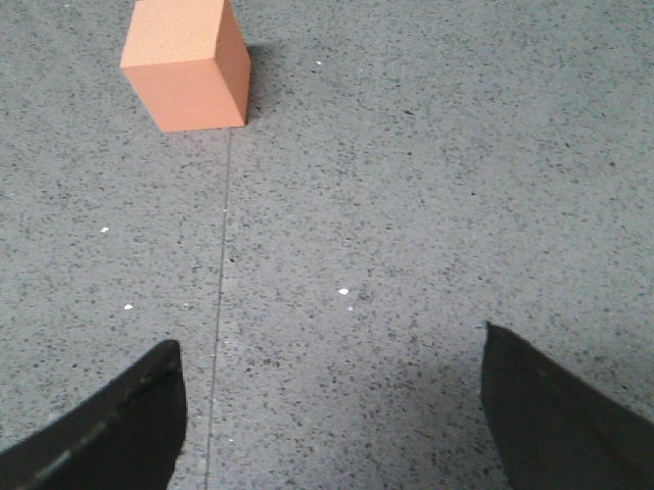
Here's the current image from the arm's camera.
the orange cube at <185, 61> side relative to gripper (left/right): Left
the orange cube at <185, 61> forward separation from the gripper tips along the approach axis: 8.6 inches
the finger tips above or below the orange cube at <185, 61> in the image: Below
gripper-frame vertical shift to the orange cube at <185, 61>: Up: 2.4 inches
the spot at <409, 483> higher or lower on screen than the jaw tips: Lower
